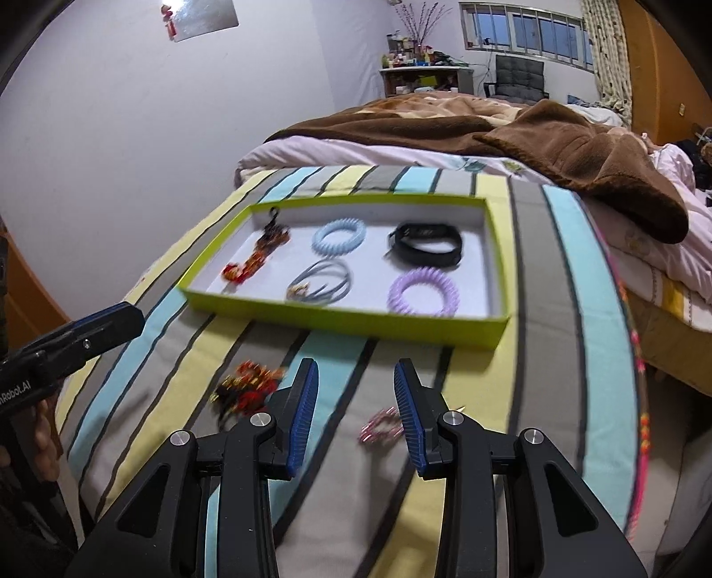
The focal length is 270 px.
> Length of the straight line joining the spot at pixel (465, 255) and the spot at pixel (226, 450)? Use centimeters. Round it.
about 23 centimeters
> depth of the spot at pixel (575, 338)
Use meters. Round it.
about 0.15 meters
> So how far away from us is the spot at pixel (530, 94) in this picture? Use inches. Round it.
about 54 inches
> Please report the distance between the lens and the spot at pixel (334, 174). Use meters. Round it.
about 0.40 meters
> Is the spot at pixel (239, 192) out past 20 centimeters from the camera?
yes
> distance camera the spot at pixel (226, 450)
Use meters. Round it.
about 0.06 meters
